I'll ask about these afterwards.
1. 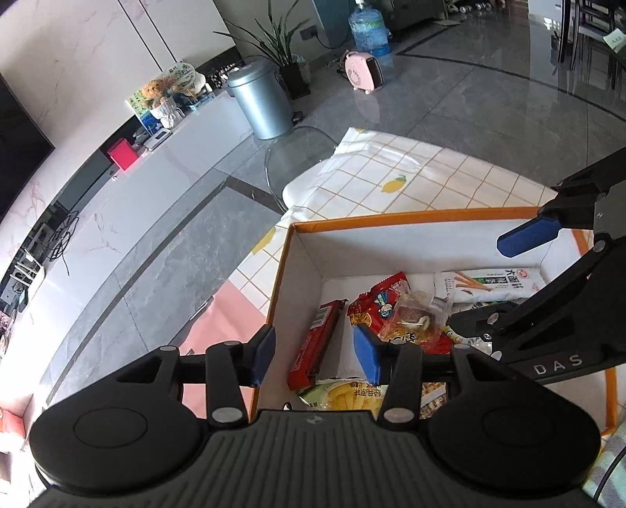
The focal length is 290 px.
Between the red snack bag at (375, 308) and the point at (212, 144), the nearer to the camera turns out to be the red snack bag at (375, 308).
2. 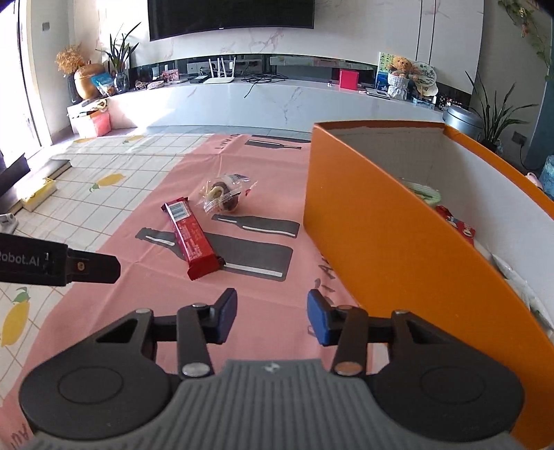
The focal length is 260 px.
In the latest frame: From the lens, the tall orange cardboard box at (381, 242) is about 0.162 m away.
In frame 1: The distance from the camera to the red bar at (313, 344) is 0.272 m.
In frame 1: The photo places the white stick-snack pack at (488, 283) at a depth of 0.265 m.
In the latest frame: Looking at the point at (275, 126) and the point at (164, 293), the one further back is the point at (275, 126).
